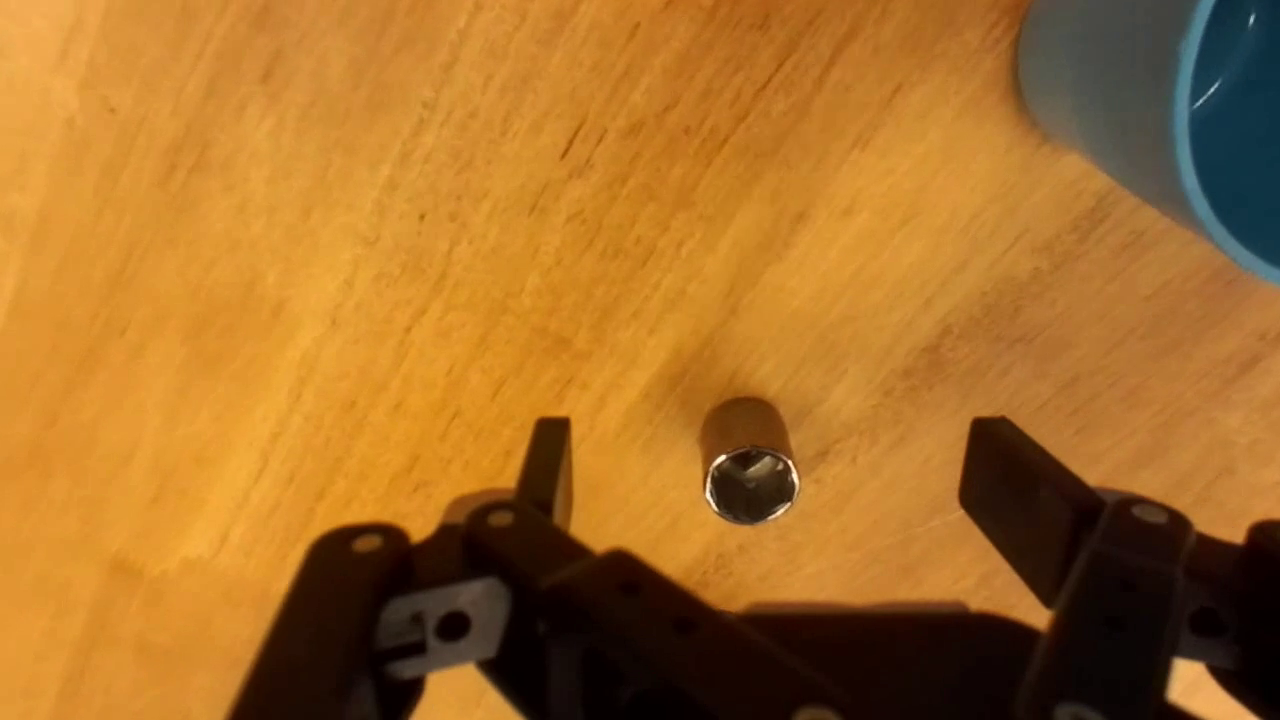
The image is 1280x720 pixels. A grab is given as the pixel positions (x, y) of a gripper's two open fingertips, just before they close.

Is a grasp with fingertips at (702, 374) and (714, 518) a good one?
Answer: Yes

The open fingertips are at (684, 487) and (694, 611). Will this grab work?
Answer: No

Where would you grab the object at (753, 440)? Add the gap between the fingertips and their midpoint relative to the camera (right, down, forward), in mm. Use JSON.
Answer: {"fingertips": [[669, 457], [825, 436]], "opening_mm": 48, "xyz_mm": [32, 26, 224]}

